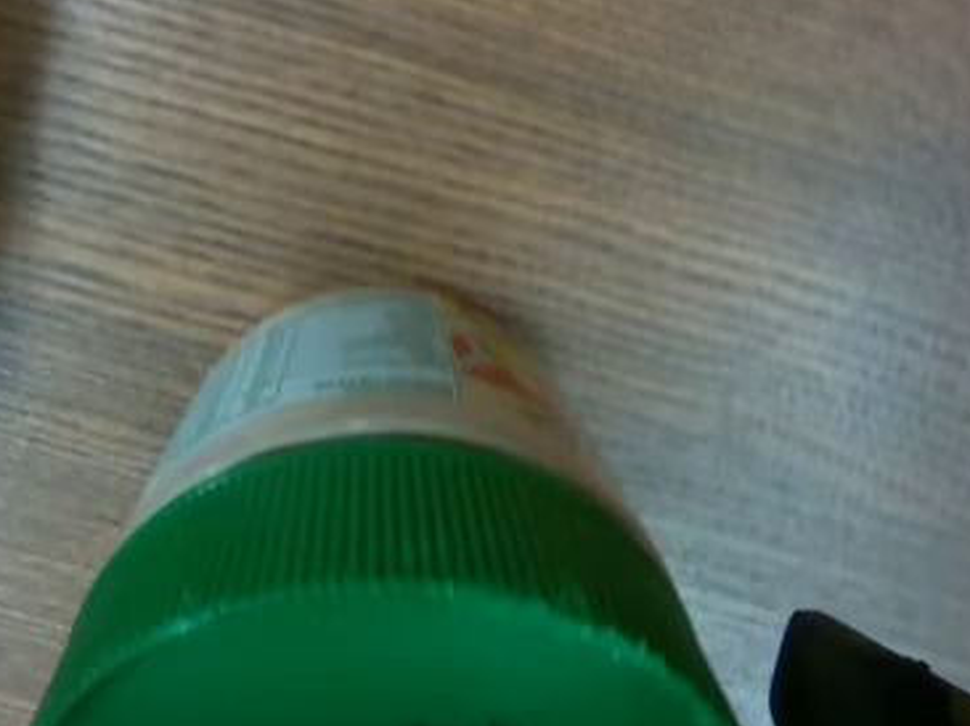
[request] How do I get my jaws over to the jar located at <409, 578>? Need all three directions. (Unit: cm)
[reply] Your fingertips get to the jar located at <409, 578> if you move the hand 0.4 centimetres to the right, 2.7 centimetres up and 1.9 centimetres back.
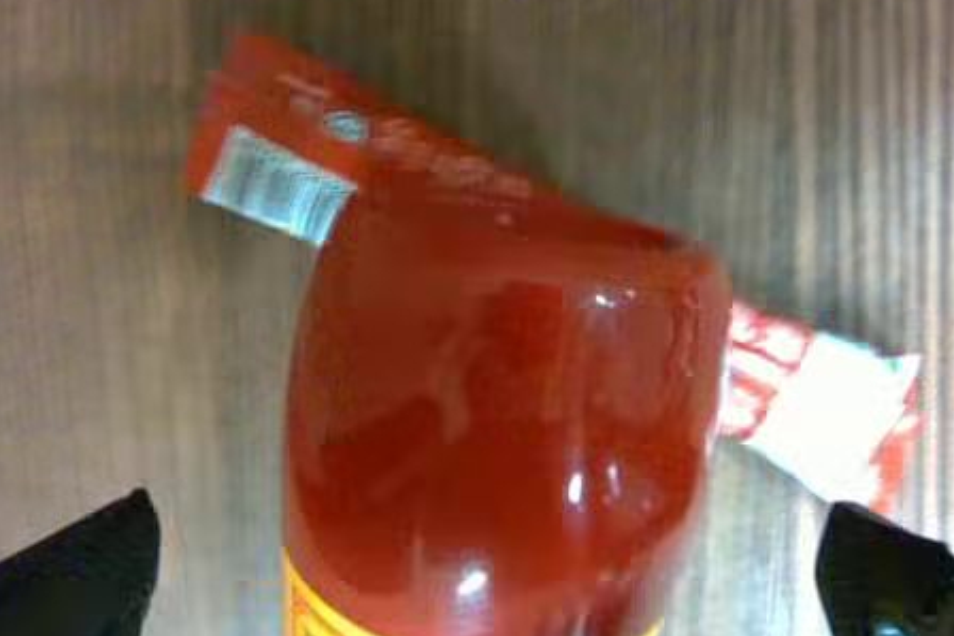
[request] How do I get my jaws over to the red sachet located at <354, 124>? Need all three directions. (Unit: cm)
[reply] Your fingertips get to the red sachet located at <354, 124> if you move the hand 2.4 centimetres to the left, 4.5 centimetres up and 5.3 centimetres forward.
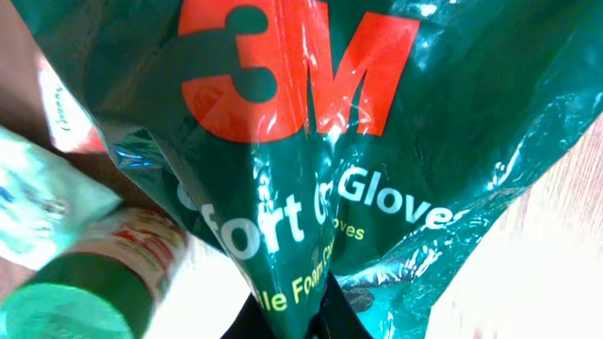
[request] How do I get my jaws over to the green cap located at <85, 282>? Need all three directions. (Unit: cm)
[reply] Your fingertips get to the green cap located at <85, 282> if you move the hand 10.6 centimetres to the left, 4.2 centimetres down and 4.0 centimetres forward.
